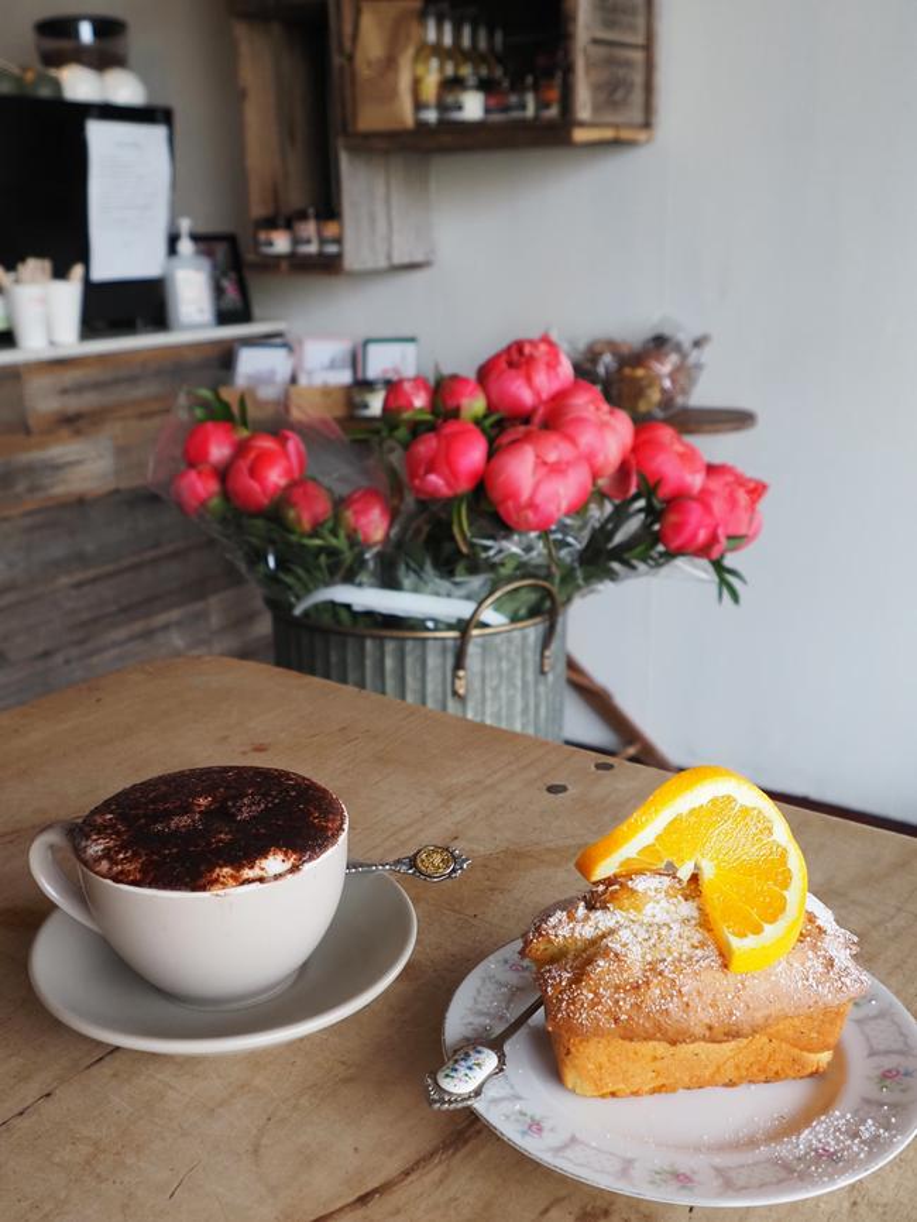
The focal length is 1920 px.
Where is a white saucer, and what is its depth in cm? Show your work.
Position in the image: (192, 1032)
Endpoints: (43, 1003), (409, 956)
Apparent span = √((409 − 43)² + (1003 − 956)²) = 369 px
Actual span ≈ 14.7 cm
Depth = focal length × actual span ÷ apparent span = 1920 × 14.7 ÷ 369 = 76.5 cm
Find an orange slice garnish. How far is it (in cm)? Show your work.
Position in the image: (720, 861)
Endpoints: (644, 805), (802, 923)
Apparent span = √((802 − 644)² + (923 − 805)²) = 197 px
Actual span ≈ 7.8 cm
Depth = focal length × actual span ÷ apparent span = 1920 × 7.8 ÷ 197 = 76.0 cm
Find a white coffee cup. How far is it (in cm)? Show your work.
Position in the image: (201, 923)
Endpoints: (48, 898), (322, 937)
Apparent span = √((322 − 48)² + (937 − 898)²) = 277 px
Actual span ≈ 10.5 cm
Depth = focal length × actual span ÷ apparent span = 1920 × 10.5 ÷ 277 = 72.8 cm
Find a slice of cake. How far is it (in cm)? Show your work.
Position in the image: (694, 950)
Endpoints: (598, 1094), (782, 814)
Apparent span = √((782 − 598)² + (1094 − 814)²) = 335 px
Actual span ≈ 12.6 cm
Depth = focal length × actual span ÷ apparent span = 1920 × 12.6 ÷ 335 = 72.2 cm
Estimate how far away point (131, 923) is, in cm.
72.5
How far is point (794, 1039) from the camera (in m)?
0.714
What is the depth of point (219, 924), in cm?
71.9
